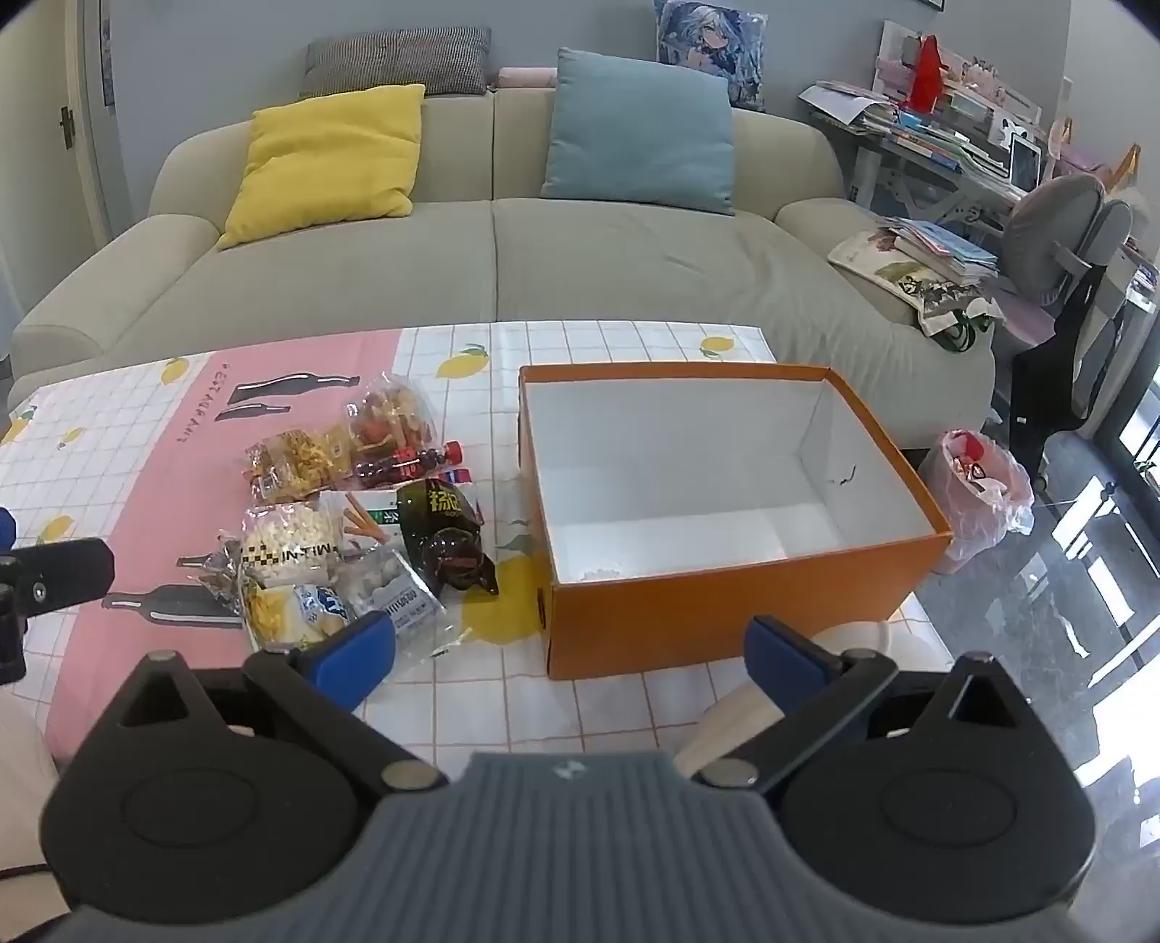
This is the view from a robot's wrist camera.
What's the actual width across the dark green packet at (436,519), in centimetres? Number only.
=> 6.2
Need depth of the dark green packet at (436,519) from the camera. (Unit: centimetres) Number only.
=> 41.4
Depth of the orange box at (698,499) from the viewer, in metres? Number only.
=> 0.497
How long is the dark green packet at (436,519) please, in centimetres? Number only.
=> 9.0
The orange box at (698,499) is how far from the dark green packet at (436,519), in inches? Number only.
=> 9.4
